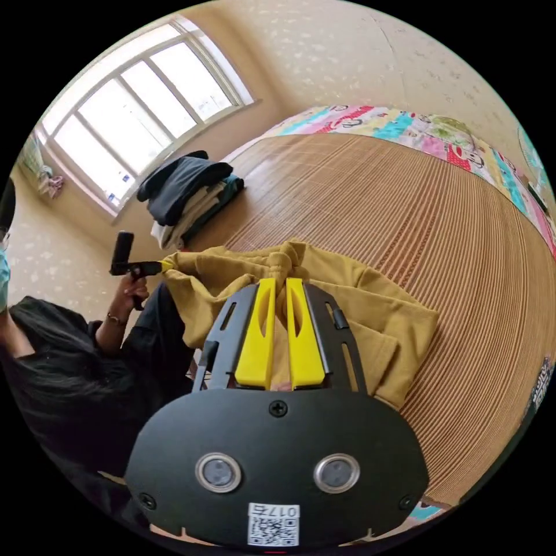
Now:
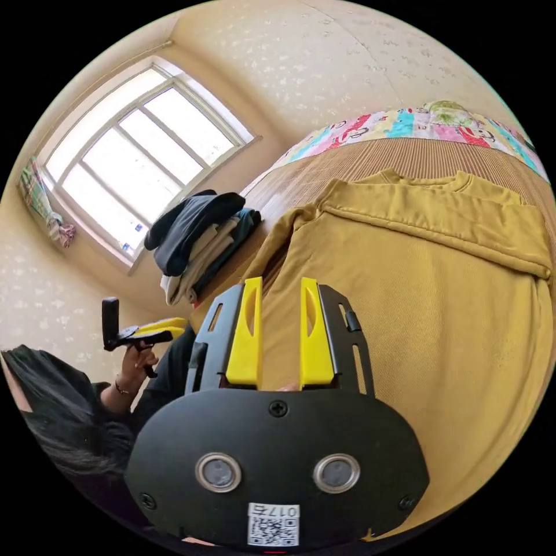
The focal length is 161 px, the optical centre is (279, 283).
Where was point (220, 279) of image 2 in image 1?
[205, 231]
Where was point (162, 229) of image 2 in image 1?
[155, 184]
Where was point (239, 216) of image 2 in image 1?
[226, 182]
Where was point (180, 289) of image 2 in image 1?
[172, 237]
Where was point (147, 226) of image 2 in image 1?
[134, 177]
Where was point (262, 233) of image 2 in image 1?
[243, 199]
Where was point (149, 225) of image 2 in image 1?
[136, 176]
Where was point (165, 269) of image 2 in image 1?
[164, 219]
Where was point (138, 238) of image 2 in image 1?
[124, 189]
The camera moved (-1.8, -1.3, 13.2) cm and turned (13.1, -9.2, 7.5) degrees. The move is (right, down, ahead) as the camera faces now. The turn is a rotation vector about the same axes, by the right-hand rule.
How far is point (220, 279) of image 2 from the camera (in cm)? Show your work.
Same point in image 1: (205, 231)
Lens distortion: too large to triangulate
Depth ≈ 41.0 cm
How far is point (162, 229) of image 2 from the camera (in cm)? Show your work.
Same point in image 1: (155, 184)
Lens distortion: too large to triangulate
Depth ≈ 49.1 cm
